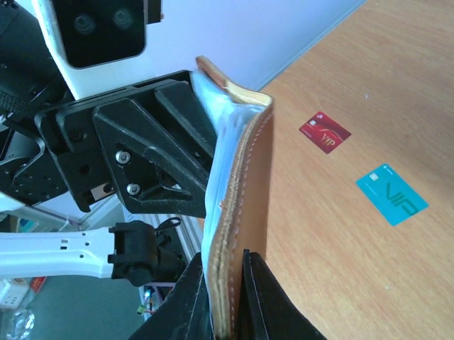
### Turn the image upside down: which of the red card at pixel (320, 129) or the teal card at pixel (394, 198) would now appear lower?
the red card

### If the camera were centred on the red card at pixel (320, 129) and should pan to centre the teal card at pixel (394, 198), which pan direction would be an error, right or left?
left

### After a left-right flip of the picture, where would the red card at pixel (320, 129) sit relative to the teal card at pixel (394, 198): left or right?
right

